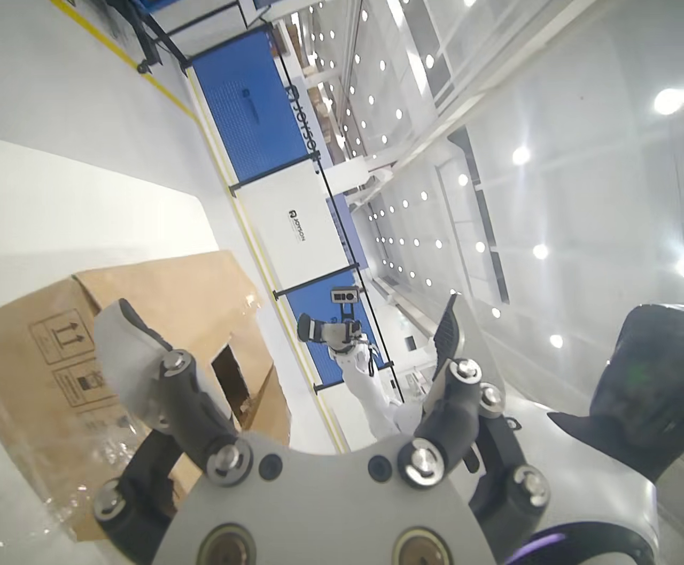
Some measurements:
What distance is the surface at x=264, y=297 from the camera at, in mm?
Depth: 2980 millimetres.
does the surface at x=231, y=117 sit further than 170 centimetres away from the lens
Yes
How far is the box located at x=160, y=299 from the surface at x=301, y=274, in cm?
My estimate is 299.2 centimetres.
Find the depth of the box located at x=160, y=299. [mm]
It's roughly 238 millimetres from the lens.
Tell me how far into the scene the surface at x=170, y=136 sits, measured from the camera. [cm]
About 204.0 centimetres.
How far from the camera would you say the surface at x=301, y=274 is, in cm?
322.0 centimetres.
